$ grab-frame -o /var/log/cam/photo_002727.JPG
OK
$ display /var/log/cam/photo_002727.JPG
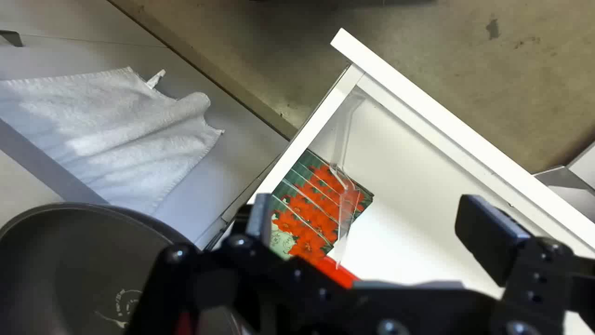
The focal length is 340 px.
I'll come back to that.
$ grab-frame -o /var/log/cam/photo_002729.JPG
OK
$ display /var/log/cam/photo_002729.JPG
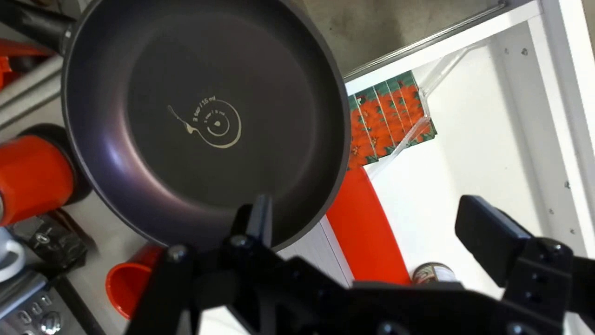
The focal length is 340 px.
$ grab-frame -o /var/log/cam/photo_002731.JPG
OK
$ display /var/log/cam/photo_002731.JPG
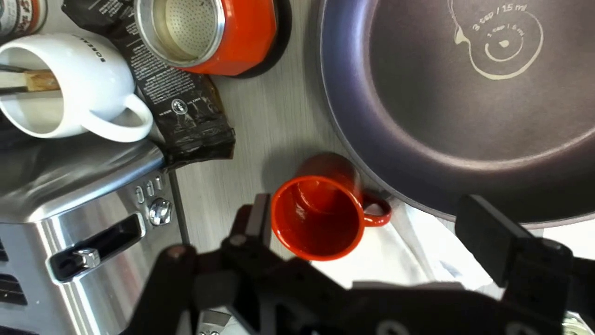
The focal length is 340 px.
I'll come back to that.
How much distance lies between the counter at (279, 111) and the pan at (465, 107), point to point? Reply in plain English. Around 7.4 inches.
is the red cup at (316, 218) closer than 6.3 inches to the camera no
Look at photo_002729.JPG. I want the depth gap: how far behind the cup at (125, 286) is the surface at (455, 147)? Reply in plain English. By about 4.1 inches.
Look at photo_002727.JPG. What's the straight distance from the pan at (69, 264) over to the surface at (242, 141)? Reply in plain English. Just about 22.2 inches.
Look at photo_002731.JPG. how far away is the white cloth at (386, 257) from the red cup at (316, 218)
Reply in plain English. That's roughly 3.5 inches.
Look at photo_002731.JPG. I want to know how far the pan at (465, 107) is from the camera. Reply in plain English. Close to 12.7 inches.
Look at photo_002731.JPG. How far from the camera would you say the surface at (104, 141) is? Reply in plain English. I'd say 15.0 inches.
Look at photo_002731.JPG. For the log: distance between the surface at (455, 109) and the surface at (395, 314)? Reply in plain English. ~11.3 inches
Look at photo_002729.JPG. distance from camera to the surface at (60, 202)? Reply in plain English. Its depth is about 16.9 inches.
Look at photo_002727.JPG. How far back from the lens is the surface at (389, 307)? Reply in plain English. Looks like 3.4 inches.
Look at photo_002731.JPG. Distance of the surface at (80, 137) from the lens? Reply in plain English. Roughly 15.0 inches.
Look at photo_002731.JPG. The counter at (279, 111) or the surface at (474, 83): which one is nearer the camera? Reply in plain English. the surface at (474, 83)
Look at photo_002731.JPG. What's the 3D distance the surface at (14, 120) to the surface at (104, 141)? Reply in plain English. It's about 3.2 inches.
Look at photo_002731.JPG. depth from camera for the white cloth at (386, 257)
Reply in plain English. 14.0 inches or so.
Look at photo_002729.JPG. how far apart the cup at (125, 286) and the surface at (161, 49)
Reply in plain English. Approximately 11.7 inches.
